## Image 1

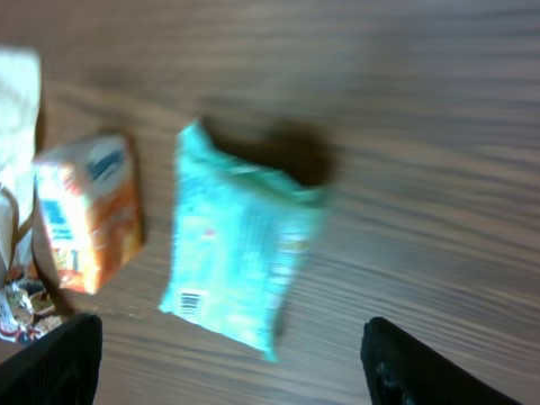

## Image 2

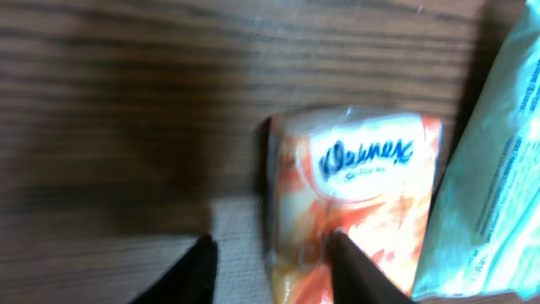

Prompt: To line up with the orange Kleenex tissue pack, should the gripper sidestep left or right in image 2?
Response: Right.

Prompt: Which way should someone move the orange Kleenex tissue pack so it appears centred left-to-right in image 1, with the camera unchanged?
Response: Right.

